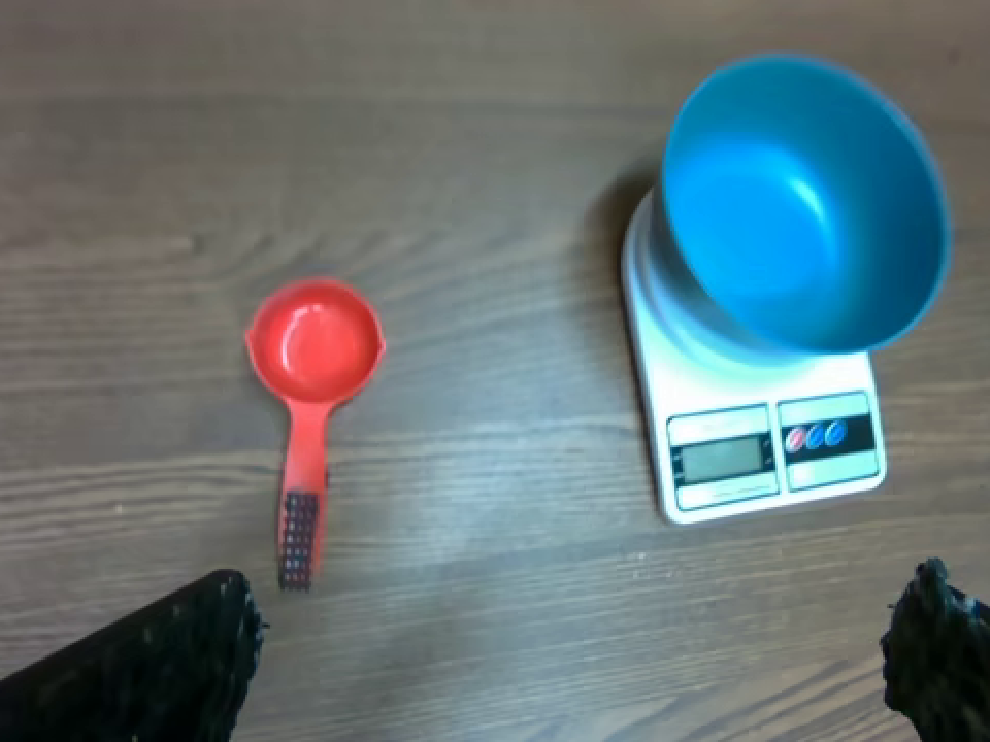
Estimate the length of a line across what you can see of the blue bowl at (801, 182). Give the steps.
True size ~ 16.5 cm
Opposite edges: (734, 63), (875, 345)
Size in the image = sqrt((875 - 734)**2 + (345 - 63)**2) = 315 px
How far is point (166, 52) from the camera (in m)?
0.38
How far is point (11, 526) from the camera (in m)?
0.31
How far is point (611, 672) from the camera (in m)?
0.37
